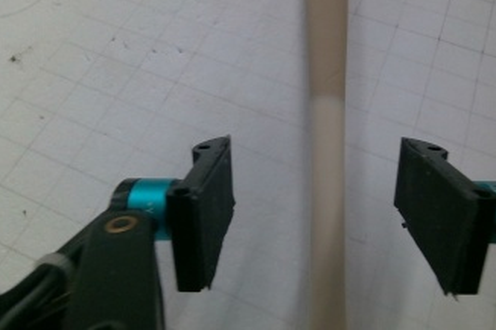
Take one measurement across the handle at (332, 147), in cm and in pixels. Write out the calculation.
Actual size ≈ 1.5 cm
Edges: (311, 147), (344, 147)
Apparent size = 344 − 311 = 33 px
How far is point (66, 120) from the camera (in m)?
0.162
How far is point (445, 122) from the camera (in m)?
0.159
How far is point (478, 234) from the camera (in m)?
0.067
